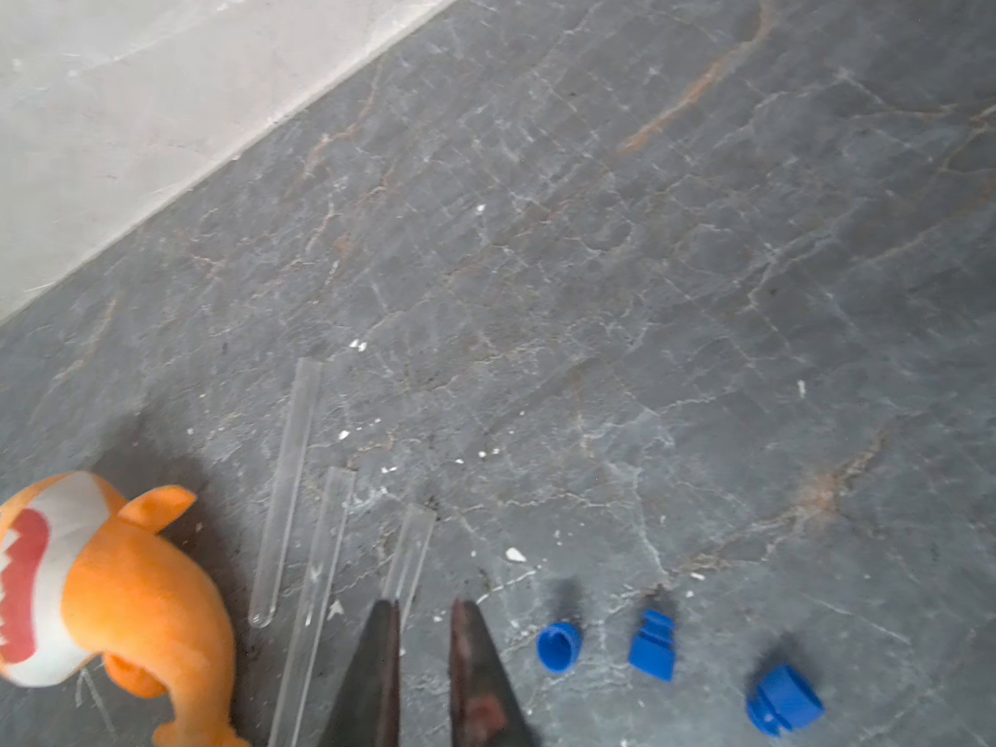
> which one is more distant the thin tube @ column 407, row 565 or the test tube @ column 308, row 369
the test tube
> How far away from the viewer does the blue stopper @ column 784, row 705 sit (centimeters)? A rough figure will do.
about 16 centimeters
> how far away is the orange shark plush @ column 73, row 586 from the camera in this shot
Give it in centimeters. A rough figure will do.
about 28 centimeters
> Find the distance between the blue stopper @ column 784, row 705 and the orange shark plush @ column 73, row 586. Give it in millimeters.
about 342 millimeters
